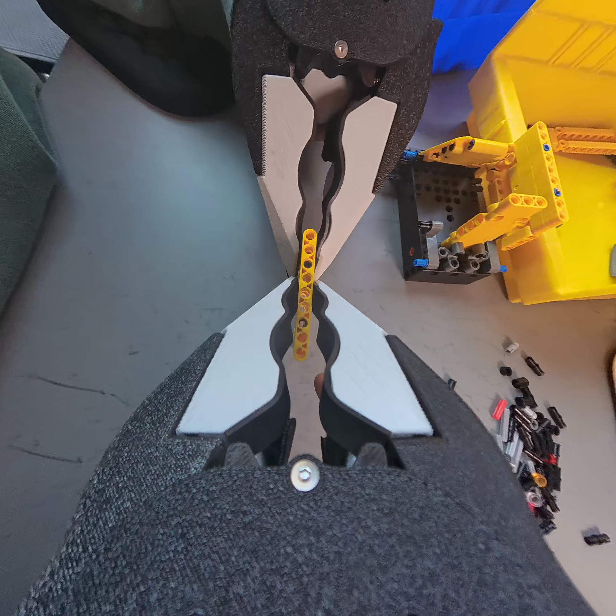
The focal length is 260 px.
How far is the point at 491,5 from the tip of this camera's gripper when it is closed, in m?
0.274

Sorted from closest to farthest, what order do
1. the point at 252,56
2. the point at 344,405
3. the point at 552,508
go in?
1. the point at 344,405
2. the point at 252,56
3. the point at 552,508

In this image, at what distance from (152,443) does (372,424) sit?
2.08 inches

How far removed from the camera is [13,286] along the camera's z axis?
156mm

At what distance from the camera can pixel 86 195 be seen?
0.177 meters

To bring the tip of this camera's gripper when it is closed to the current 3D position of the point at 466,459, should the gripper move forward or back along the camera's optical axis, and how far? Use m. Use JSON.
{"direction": "back", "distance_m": 0.095}

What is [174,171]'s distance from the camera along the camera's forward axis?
19.2cm

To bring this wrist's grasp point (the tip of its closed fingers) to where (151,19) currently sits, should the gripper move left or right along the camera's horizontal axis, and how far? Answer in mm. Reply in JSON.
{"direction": "left", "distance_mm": 112}

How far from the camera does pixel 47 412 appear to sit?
0.486 feet

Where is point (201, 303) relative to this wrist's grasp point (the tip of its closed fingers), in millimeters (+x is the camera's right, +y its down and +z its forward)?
(-73, 11, 23)

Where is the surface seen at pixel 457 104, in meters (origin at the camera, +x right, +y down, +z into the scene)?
(0.150, -0.204, 0.259)

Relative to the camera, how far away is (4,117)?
0.140 m

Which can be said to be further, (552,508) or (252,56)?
(552,508)

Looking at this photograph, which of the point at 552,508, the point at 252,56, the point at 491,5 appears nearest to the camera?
the point at 252,56

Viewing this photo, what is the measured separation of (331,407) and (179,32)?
285 mm

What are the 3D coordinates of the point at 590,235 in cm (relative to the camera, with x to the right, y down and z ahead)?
(27.0, -6.9, 24.7)

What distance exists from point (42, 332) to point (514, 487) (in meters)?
0.228

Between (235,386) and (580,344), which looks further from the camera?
(580,344)

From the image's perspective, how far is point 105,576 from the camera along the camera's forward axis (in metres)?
0.040

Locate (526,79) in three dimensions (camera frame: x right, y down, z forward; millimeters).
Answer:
(189, -198, 223)

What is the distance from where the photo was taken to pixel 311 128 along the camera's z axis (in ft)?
0.411

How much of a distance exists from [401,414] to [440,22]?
6.42 inches

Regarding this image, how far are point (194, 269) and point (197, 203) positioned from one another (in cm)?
5.1

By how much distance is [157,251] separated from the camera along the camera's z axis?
0.178 metres

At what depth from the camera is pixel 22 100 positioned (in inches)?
6.91

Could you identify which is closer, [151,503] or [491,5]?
[151,503]

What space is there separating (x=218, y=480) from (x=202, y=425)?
0.017m
